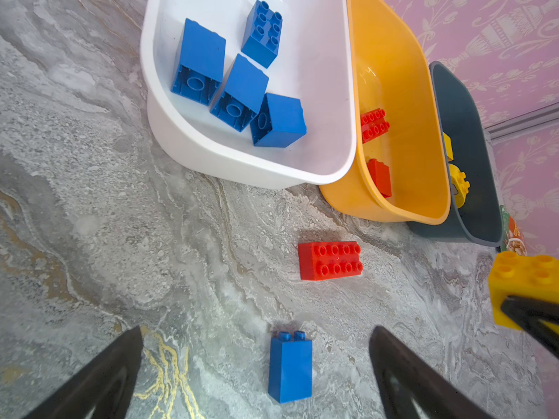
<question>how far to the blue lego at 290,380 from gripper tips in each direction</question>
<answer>Right by 2.7 cm, down by 10.4 cm and forward by 4.3 cm</answer>
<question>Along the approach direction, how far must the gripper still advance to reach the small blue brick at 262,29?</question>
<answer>20.8 cm</answer>
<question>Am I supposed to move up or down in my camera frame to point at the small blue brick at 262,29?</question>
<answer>Up</answer>
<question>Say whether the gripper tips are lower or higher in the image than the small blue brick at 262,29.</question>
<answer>Lower</answer>
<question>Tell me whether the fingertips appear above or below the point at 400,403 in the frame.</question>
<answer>Above</answer>
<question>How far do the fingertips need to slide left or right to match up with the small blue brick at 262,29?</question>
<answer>Right by 0.9 cm</answer>
